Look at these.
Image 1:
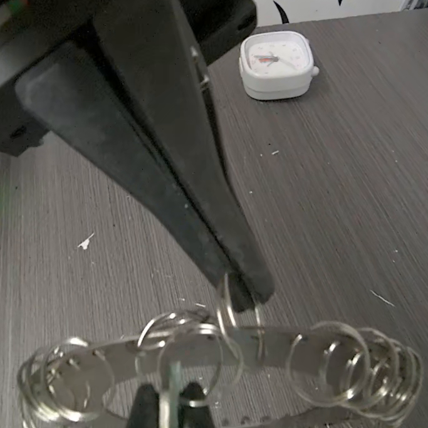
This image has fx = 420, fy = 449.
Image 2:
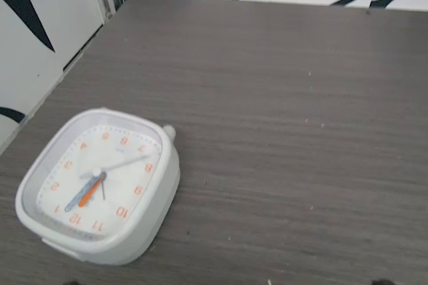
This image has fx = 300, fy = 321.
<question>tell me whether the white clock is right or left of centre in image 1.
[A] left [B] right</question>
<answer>B</answer>
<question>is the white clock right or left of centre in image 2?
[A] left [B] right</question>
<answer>A</answer>
